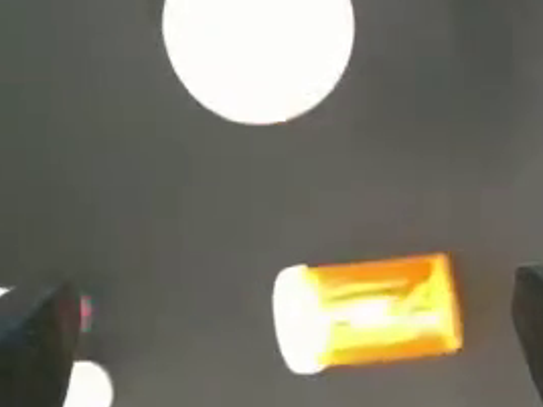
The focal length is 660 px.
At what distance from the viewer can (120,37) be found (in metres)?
0.386

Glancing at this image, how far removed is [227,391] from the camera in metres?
0.326

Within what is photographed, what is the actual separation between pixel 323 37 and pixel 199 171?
202 millimetres

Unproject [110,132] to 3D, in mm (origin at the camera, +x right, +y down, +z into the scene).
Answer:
(-94, -41, 380)

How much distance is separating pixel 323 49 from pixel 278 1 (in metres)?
0.016

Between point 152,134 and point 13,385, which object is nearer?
point 13,385

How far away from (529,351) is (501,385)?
18.6 cm

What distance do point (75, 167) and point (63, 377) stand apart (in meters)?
0.303

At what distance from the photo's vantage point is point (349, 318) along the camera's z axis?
0.271m

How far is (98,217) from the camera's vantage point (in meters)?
0.375

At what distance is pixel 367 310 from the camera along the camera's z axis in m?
0.271

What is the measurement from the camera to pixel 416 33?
310 millimetres

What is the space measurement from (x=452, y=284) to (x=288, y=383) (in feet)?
0.303

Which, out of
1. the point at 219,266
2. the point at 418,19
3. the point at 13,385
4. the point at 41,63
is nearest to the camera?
the point at 13,385

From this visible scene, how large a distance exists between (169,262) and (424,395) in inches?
5.73

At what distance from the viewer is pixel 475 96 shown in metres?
0.295

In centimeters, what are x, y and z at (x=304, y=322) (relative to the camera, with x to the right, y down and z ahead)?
(1.3, 4.9, 27.4)

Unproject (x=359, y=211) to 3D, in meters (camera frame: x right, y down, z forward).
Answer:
(0.041, 0.004, 0.310)

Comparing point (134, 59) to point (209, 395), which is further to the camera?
point (134, 59)

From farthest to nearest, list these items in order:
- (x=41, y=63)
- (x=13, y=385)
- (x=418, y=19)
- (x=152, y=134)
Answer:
(x=41, y=63) > (x=152, y=134) > (x=418, y=19) > (x=13, y=385)

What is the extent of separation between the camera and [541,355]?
0.328 feet

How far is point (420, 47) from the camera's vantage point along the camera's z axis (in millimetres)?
308
